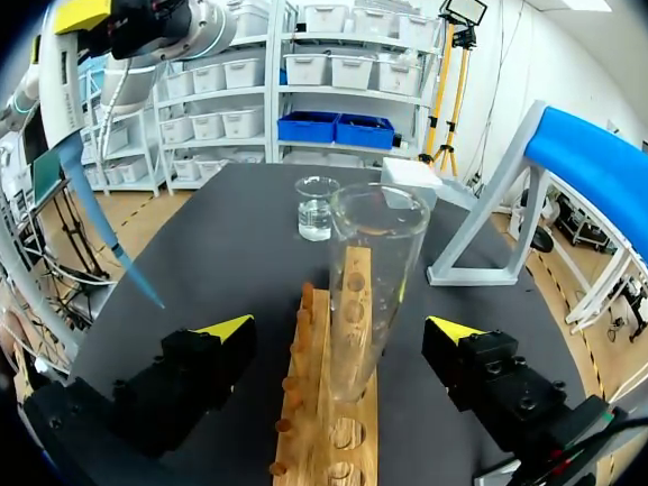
How long would a straight line from the spot at [268, 400] to the spot at [313, 387] be? (in millimeters) A rough figure will do. ~47 millimetres
distance camera the spot at [275, 424]
(in millimeters) A rough figure will do. ~149 millimetres
Tell me how far into the scene the spot at [175, 199] sits, measured from the camera. (in millimeters) A rough figure will do. ~2000 millimetres
Verify: the spot at [230, 309] has smaller depth from the camera than the spot at [258, 244]. (Y/N) Y
Compute the depth of the spot at [268, 400] in camera coordinates. (in millimeters) A rough figure will do. ~182 millimetres
Is it the spot at [411, 138] or the spot at [313, 387] that's closer to the camera? the spot at [313, 387]
How far is the spot at [275, 424] to the spot at [230, 309]? (in millimeters) A rough figure will do. ~151 millimetres
Measure the straight-line distance from the spot at [175, 199] to the spot at [411, 138]. (in millimeters) A rough figure will do. ~2348 millimetres
